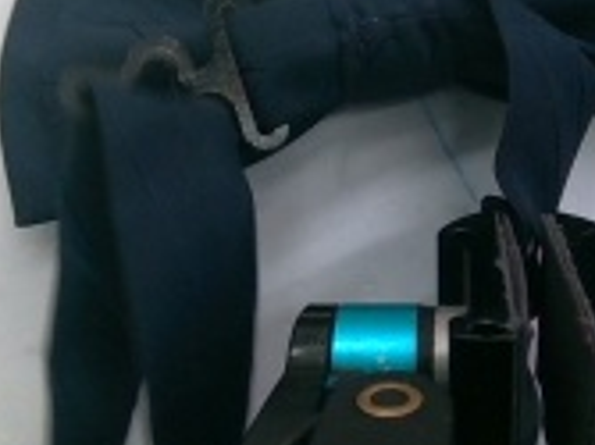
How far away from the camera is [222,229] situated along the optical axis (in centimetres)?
9.2

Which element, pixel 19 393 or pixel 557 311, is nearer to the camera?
pixel 557 311

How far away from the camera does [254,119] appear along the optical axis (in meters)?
0.11

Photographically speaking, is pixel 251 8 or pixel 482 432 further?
pixel 251 8

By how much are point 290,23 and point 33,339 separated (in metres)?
0.06

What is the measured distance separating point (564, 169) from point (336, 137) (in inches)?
1.73

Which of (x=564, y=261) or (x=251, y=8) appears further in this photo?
(x=251, y=8)

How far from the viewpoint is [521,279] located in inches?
3.33

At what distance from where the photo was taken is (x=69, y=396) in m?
0.12

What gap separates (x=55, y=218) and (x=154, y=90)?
3.8 centimetres

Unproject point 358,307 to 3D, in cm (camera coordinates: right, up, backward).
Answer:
(0.7, -0.9, -8.6)

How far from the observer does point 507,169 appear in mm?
91

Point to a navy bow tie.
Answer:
(407, 30)

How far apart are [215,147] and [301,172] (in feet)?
0.09

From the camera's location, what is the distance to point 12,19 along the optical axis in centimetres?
13.7

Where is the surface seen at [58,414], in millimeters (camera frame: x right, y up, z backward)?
(-34, -28, -122)

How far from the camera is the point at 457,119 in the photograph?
126 millimetres

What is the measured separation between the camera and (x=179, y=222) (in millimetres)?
95
